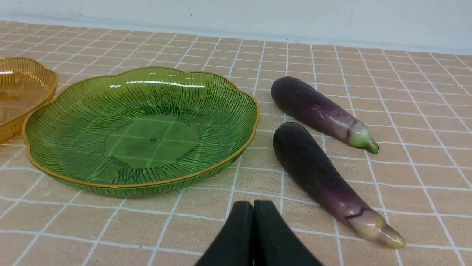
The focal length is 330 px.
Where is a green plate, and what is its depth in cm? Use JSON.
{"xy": [221, 111], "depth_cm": 43.2}
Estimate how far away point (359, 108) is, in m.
0.486
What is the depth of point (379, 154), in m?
0.396
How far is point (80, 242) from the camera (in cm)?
27.6
